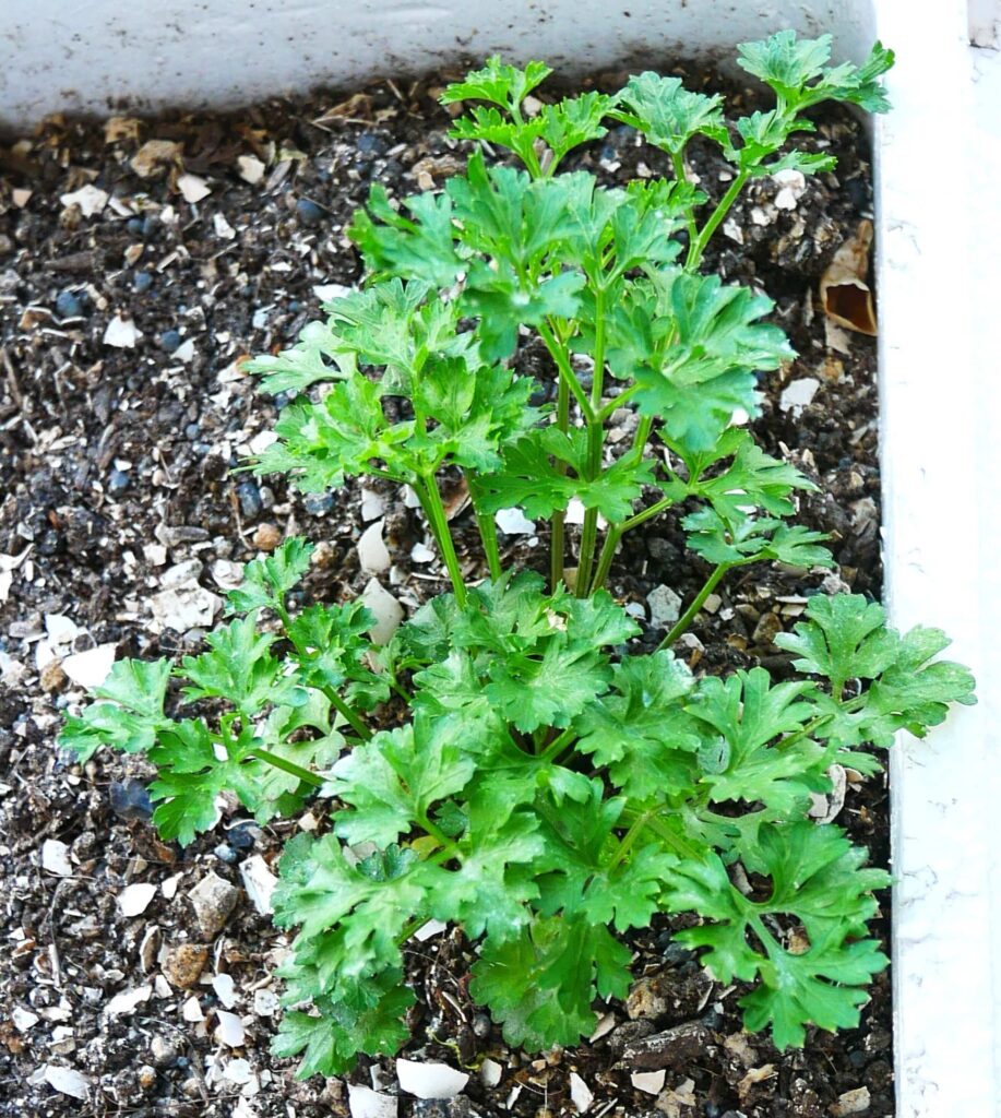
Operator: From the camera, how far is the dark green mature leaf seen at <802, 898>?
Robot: 0.409m or so.
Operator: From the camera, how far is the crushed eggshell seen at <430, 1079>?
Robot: 0.452m or so.
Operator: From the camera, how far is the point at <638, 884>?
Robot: 0.395m or so.
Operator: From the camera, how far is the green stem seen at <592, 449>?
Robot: 0.427m or so.
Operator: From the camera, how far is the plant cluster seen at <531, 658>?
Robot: 0.425m or so.
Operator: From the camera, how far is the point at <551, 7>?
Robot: 0.531m or so.
